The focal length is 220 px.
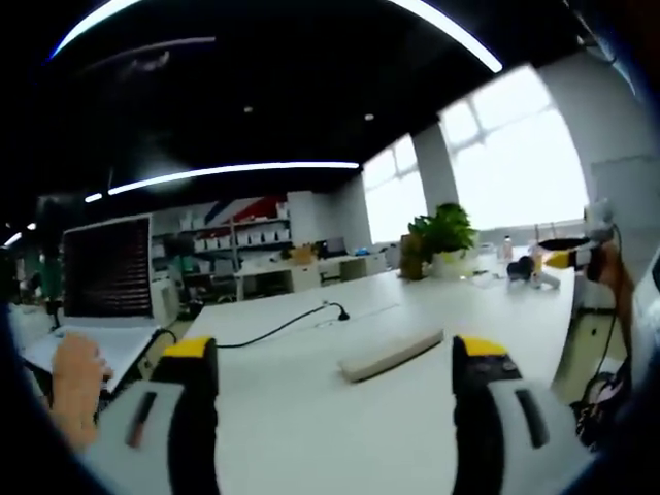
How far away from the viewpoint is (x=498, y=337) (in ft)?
1.098

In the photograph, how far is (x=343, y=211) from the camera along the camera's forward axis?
5.547 m

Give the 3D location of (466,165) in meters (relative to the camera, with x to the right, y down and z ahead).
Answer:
(1.731, -1.072, 2.358)

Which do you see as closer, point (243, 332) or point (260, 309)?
point (243, 332)

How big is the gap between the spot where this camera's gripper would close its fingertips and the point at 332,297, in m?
0.872

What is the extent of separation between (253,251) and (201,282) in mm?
1434

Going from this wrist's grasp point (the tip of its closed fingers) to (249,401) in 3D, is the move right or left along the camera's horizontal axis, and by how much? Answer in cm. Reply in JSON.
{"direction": "left", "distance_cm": 14.2}

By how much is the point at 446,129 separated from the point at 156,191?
5.946m

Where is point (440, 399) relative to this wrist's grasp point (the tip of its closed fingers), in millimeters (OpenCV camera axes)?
(153, 170, 102)

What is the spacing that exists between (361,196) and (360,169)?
0.621 m

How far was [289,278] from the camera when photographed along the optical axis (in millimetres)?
3123

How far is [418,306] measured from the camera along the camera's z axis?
0.663m

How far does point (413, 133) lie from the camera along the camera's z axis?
3074mm

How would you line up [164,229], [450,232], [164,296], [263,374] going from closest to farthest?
[263,374] < [450,232] < [164,296] < [164,229]

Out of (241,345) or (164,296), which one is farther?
(164,296)

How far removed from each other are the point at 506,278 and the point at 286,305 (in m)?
0.988

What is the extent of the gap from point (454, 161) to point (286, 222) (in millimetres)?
3995

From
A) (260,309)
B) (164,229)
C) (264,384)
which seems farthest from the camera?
(164,229)

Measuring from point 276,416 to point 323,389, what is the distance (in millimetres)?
97

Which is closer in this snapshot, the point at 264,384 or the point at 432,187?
the point at 264,384

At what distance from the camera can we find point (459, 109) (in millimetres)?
2196

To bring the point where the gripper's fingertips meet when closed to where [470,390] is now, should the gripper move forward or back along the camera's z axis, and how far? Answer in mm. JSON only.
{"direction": "back", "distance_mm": 67}

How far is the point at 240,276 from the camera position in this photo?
2.829m

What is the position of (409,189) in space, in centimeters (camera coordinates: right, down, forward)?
(125.4, -97.2, 346.1)

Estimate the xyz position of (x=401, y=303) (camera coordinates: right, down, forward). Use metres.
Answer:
(0.235, 0.207, 0.739)

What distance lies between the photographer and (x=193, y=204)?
4322 millimetres

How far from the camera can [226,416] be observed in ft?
0.729
